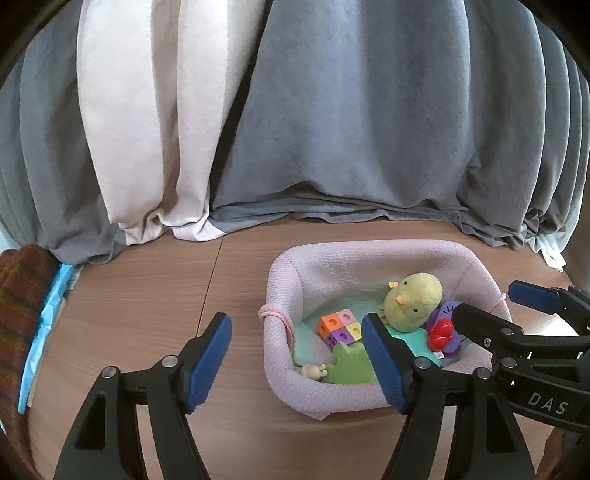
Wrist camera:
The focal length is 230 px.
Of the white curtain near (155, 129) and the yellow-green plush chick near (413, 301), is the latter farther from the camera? no
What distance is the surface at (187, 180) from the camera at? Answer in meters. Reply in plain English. Around 0.333 metres.
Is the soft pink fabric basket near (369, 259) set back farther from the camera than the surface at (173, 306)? no
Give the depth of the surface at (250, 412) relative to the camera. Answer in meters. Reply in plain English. Estimated at 0.199 metres.
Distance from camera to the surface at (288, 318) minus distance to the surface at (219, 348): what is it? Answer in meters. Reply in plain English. 0.070 metres, approximately.
